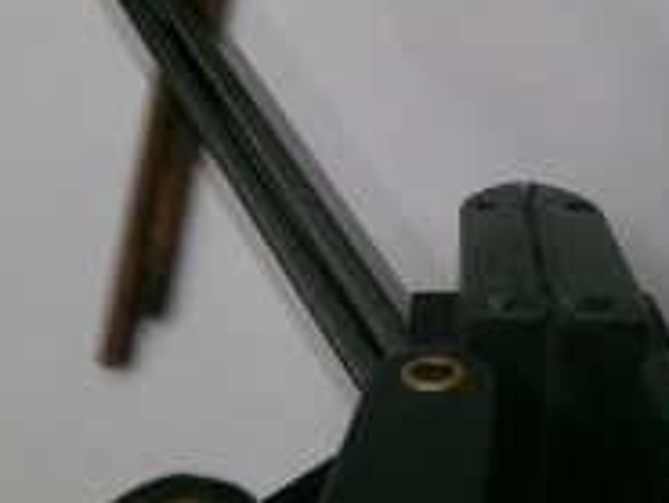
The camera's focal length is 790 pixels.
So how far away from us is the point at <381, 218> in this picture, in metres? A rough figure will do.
about 0.13 m
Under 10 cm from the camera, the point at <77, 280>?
no
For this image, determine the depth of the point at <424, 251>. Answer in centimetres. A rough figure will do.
about 13 cm
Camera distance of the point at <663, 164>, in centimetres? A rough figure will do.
about 12 cm
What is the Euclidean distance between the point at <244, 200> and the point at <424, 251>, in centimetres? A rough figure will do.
about 3 cm
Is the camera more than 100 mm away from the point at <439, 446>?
no
